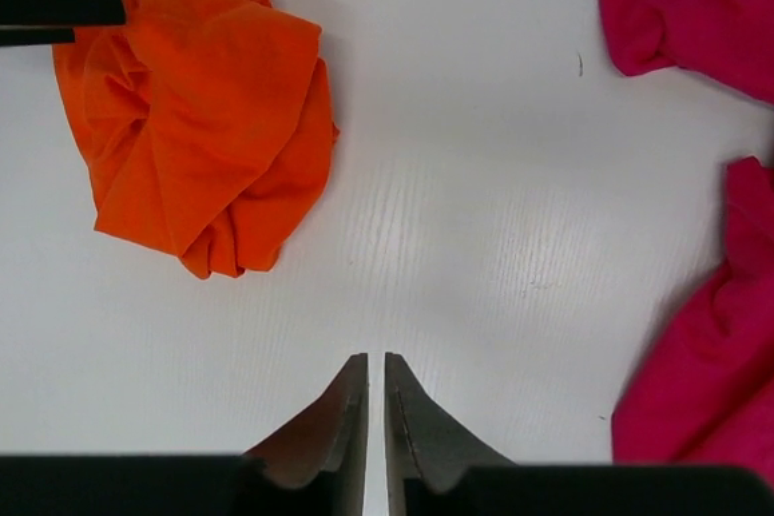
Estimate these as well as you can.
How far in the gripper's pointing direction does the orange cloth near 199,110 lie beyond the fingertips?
18.9 centimetres.
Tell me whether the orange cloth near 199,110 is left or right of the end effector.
left
